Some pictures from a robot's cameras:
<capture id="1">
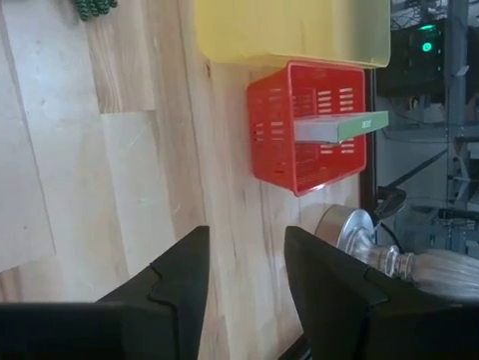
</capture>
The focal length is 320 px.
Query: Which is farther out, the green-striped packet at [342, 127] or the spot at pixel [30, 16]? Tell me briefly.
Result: I think the green-striped packet at [342, 127].
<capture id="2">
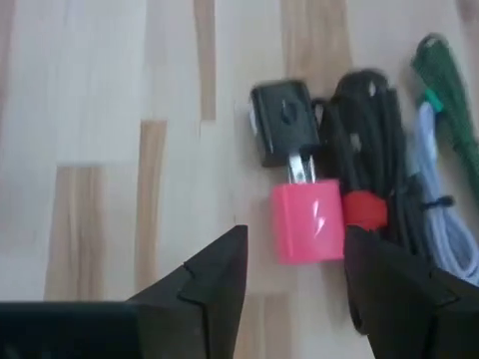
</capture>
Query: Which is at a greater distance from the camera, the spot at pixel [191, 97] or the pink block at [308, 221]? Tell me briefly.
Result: The spot at pixel [191, 97] sits farther back.
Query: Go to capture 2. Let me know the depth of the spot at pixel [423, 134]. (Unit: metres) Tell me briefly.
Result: The depth is 0.175 m.
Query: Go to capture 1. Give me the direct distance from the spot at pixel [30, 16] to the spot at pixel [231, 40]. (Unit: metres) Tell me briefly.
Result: Somewhere around 0.128 m.
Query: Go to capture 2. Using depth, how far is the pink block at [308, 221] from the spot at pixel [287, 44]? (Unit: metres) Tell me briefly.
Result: Roughly 0.127 m in a straight line.
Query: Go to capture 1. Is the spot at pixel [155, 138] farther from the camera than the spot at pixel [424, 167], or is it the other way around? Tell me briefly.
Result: The spot at pixel [424, 167], I'd say.
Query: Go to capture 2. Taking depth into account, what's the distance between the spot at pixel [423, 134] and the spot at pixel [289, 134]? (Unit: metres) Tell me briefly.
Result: About 0.079 m, straight-line.
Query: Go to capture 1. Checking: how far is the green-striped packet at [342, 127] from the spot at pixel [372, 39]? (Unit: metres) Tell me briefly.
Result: Somewhere around 0.199 m.
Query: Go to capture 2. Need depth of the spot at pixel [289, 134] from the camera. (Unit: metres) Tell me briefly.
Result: 0.166 m from the camera.
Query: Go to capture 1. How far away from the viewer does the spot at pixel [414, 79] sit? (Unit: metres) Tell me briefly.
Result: I'd estimate 2.581 m.
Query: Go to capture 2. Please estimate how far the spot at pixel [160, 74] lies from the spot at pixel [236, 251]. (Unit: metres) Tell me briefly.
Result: Straight line: 0.154 m.
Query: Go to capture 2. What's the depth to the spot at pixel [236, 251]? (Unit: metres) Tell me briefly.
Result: About 0.084 m.
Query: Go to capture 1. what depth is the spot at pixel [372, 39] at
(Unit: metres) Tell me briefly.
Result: The spot at pixel [372, 39] sits about 0.403 m away.
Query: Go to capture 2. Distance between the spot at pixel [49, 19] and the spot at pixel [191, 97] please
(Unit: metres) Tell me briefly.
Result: The distance is about 0.101 m.
